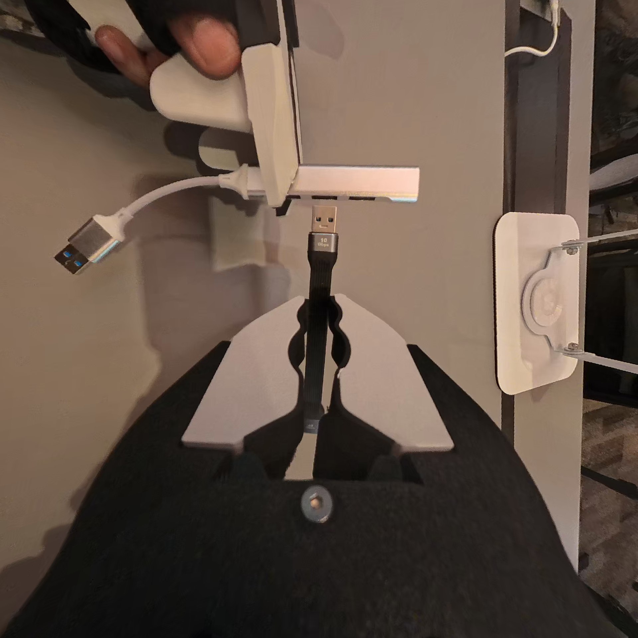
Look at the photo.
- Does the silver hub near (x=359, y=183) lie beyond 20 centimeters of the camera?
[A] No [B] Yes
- A
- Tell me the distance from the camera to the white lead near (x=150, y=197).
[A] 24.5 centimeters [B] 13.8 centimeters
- B
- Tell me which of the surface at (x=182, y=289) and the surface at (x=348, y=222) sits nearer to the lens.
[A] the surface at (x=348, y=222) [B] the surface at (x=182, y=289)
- B
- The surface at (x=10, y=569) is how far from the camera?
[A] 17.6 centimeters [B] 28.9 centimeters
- A
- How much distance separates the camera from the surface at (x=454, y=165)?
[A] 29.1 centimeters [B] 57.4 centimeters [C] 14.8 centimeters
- A
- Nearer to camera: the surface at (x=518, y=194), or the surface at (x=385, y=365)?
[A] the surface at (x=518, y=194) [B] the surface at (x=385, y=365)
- B
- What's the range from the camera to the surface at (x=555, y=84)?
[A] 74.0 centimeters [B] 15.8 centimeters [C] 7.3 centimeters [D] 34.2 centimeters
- D
